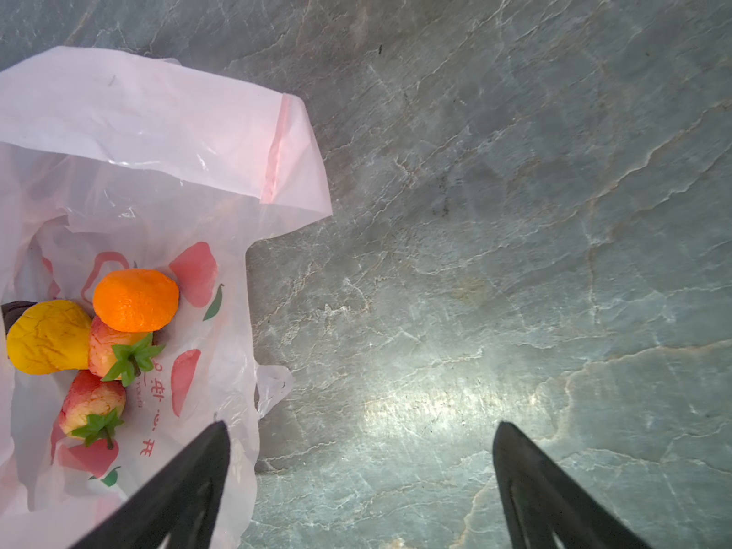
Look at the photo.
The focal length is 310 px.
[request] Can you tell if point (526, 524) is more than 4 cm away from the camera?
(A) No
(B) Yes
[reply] B
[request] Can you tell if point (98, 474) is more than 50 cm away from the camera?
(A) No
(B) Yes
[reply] A
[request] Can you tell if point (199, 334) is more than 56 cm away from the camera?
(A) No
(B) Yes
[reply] A
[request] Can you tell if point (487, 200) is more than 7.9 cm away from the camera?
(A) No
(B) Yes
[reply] B
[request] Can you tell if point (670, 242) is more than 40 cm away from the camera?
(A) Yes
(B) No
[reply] B
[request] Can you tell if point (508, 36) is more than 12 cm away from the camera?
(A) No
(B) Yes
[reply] B
